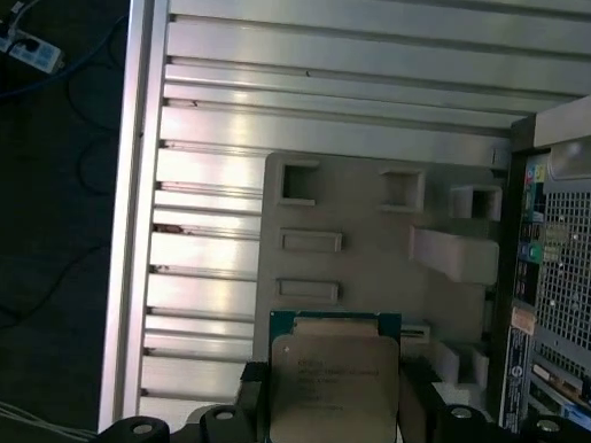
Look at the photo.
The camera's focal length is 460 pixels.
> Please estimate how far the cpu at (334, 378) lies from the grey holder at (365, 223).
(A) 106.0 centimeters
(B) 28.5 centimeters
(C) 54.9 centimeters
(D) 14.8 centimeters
(B)
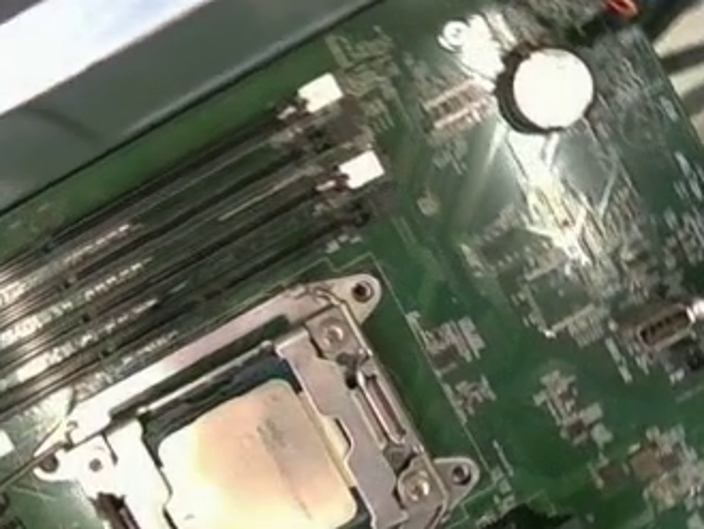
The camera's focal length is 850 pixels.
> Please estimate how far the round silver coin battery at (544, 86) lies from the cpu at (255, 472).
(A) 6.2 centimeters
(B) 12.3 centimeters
(B)
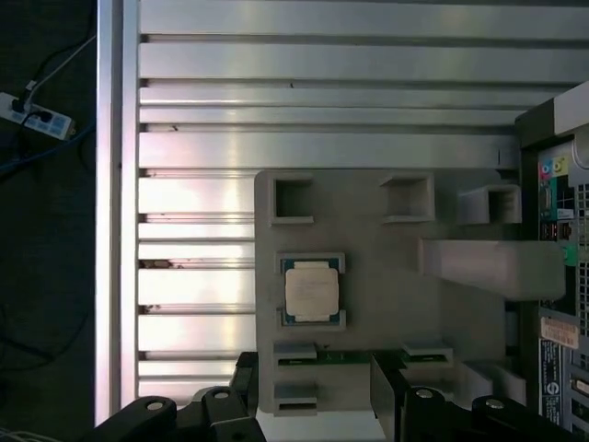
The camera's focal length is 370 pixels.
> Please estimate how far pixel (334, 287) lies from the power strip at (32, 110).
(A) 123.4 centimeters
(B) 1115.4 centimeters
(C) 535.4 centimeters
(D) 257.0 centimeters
(A)
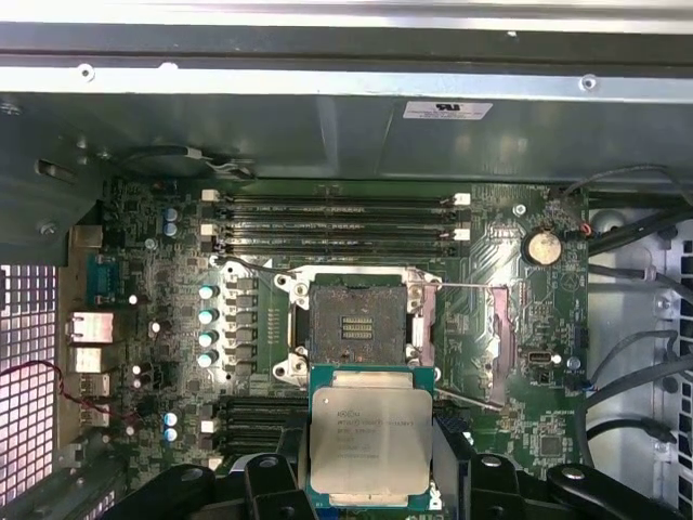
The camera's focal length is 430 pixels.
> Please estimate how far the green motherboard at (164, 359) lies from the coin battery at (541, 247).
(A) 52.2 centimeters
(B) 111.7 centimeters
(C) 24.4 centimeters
(C)
